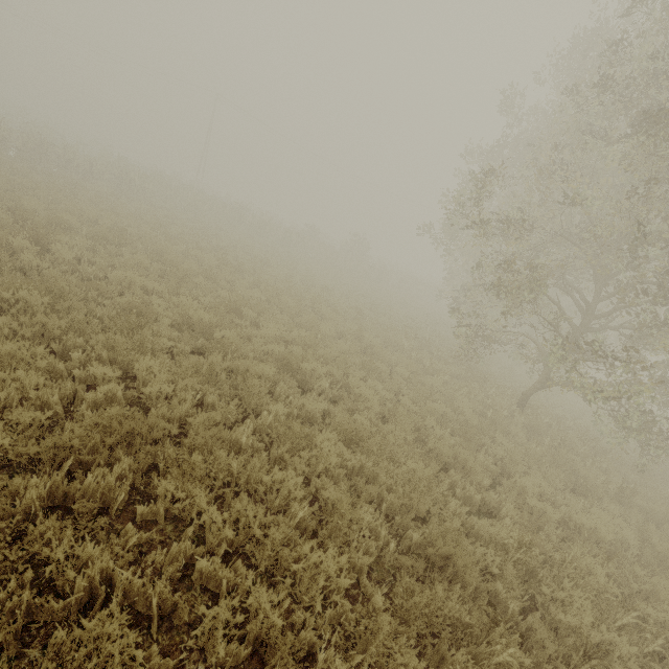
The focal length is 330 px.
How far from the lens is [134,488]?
4.04 meters

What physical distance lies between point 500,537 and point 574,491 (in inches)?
193

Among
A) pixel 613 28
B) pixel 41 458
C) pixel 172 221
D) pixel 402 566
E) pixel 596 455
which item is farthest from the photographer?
pixel 172 221

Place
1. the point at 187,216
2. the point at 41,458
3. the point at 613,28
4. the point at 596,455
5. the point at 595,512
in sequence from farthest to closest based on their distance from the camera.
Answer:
the point at 187,216 > the point at 613,28 > the point at 596,455 > the point at 595,512 > the point at 41,458

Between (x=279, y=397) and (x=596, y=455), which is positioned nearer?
(x=279, y=397)

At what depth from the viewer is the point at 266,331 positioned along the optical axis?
8.80 metres

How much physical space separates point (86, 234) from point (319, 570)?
12830 millimetres

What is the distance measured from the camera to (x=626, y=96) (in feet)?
26.8

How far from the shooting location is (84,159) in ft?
75.1

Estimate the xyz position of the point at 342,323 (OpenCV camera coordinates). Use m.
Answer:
(0.30, -0.42, 12.87)

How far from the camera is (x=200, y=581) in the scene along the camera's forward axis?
3.37 meters

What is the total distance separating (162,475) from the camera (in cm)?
425

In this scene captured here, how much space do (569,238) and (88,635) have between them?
1286 centimetres

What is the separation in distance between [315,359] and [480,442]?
450 centimetres

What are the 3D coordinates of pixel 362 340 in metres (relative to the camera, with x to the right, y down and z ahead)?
(1.04, 0.22, 12.58)

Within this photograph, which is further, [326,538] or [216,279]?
[216,279]

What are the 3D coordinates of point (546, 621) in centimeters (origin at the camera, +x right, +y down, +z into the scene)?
(287, 389, 454)

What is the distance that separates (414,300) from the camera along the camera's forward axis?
92.2 feet

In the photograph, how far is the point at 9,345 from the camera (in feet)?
14.5

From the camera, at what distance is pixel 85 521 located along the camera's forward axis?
126 inches

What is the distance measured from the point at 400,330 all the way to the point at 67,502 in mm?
13316

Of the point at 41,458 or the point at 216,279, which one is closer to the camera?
the point at 41,458
